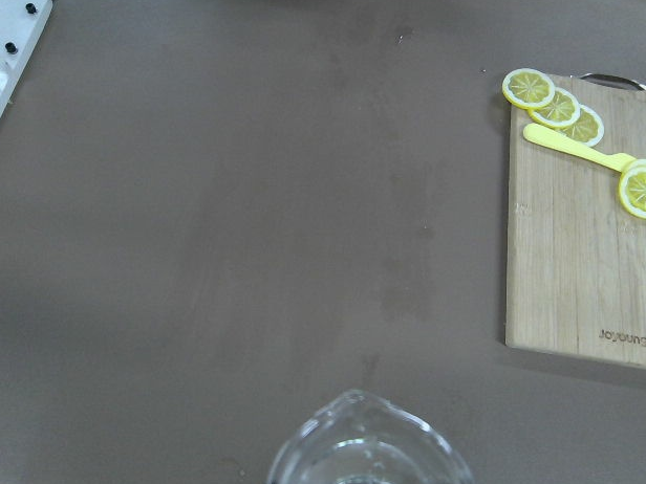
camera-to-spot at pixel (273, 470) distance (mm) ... 415
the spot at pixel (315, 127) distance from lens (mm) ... 554
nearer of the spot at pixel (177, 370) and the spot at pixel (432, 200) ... spot at pixel (177, 370)
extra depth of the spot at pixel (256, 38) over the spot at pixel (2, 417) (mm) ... 163
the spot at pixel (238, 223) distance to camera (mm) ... 508
